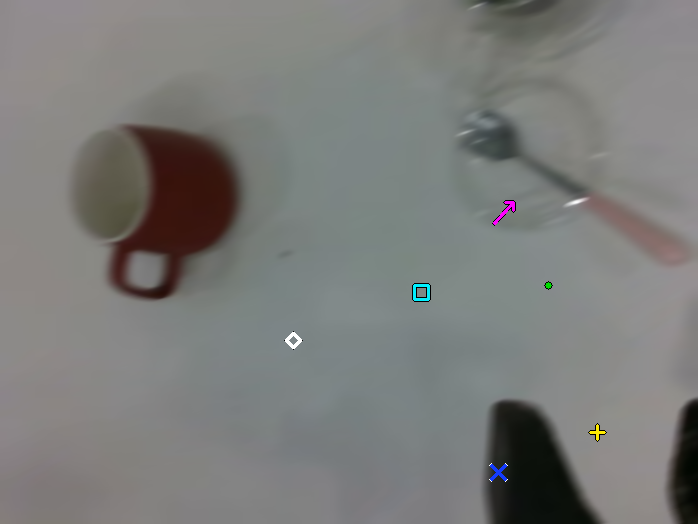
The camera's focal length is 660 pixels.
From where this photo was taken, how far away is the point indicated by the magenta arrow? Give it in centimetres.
39.7
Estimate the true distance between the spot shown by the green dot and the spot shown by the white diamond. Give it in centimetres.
18.2
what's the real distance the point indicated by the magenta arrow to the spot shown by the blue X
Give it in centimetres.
30.6
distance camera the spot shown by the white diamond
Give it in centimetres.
47.3
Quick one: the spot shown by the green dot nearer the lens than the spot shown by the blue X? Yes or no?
no
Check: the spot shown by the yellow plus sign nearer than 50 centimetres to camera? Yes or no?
yes
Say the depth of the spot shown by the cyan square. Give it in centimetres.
42.5
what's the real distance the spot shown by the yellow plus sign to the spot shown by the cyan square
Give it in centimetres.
13.0
